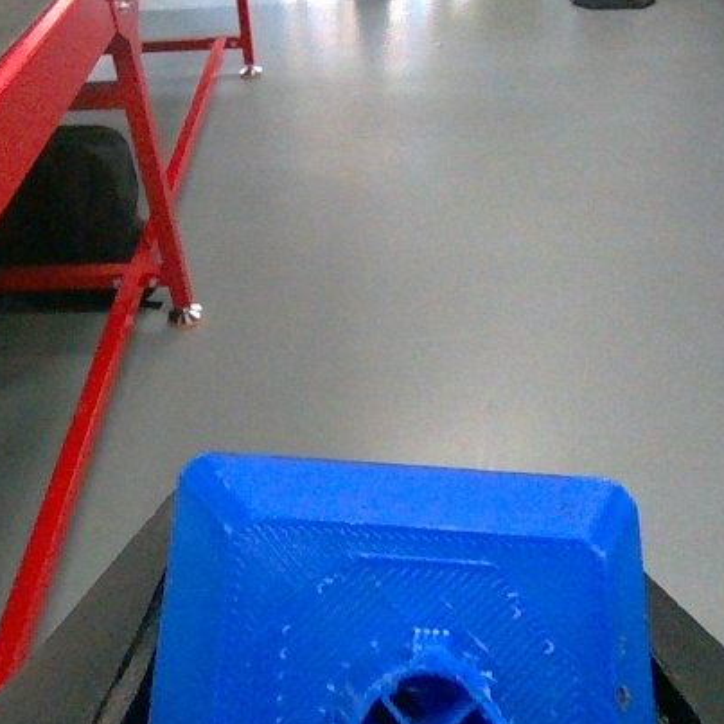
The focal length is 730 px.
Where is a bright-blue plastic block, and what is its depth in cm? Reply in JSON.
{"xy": [396, 604], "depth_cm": 6.1}
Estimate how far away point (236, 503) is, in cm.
6.3
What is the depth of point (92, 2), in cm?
105.9
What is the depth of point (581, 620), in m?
0.060
